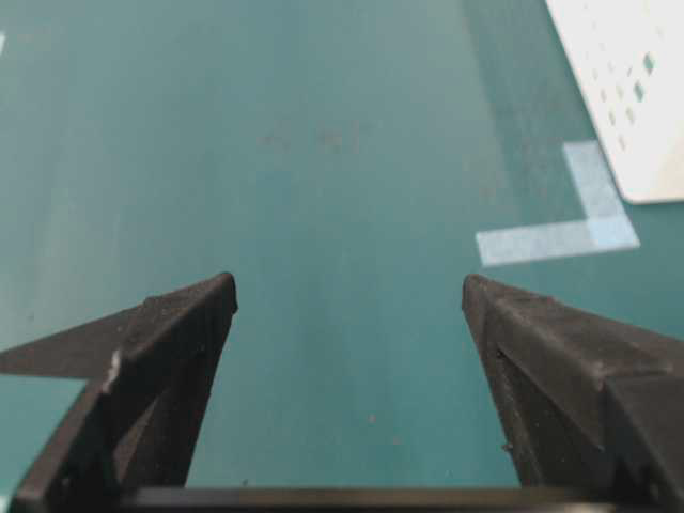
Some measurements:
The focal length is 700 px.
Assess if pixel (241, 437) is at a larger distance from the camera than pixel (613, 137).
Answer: no
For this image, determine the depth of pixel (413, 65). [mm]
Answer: 387mm
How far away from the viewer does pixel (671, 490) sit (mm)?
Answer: 77mm
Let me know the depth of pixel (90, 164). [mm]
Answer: 349mm
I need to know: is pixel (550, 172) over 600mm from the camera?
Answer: no
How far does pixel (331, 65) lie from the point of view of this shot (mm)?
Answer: 388mm
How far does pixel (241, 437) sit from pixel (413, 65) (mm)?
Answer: 228mm
